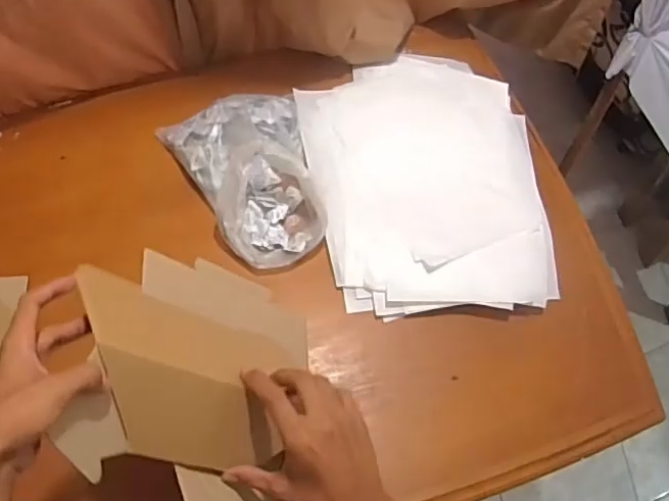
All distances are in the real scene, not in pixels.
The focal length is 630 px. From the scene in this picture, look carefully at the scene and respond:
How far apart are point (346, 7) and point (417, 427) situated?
60.7 centimetres

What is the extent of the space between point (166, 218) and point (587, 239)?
0.618m

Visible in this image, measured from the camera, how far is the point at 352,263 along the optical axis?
84.1 cm

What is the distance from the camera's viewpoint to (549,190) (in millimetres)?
920

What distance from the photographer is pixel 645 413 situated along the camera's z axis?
81.1 cm

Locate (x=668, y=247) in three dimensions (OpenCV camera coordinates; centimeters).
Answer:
(100.9, -1.3, 168.4)

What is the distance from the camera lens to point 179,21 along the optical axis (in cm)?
90.7

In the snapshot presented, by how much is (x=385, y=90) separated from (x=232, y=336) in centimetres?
53.6

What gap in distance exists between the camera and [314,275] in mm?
854

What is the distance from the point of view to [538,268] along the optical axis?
86.1 cm

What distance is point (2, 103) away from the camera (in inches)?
35.68

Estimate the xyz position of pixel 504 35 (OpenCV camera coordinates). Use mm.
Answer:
(361, -418, 1183)

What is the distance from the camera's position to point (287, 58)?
1074 mm

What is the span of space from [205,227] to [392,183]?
0.270 metres

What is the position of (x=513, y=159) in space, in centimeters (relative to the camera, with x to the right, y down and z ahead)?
(28.1, -13.6, 93.9)

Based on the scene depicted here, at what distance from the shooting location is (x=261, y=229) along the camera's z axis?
85.6cm
